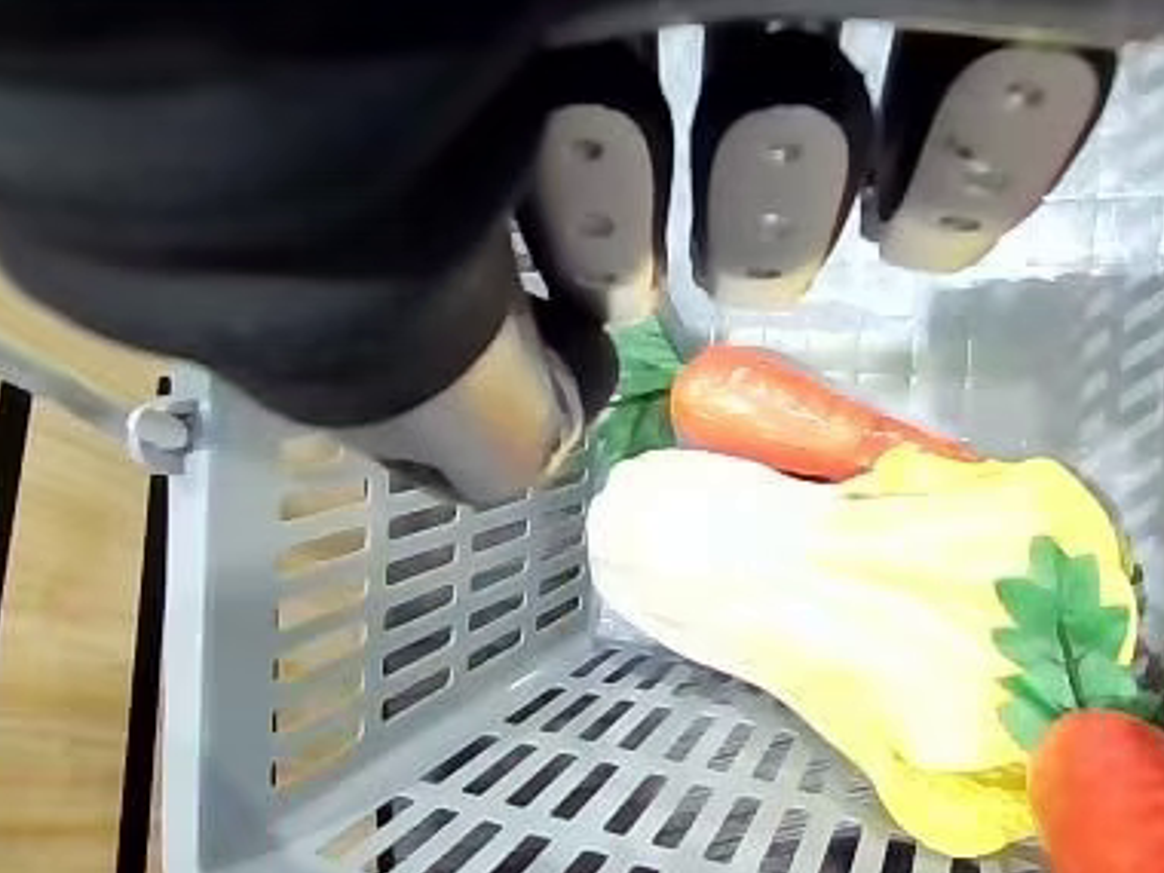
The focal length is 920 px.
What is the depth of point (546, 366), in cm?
10.7
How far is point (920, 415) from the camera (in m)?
0.330
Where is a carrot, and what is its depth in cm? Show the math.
Position in the image: (721, 384)
Edge pixels: (810, 474), (832, 389)
Span in the image = sqrt((832 - 810)**2 + (474 - 389)**2) = 88 px
Physical span ~ 3.1 cm
Distance from the camera = focal length * physical span / span in the image = 920 * 3.1 / 88 = 32.4 cm
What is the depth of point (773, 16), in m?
0.066
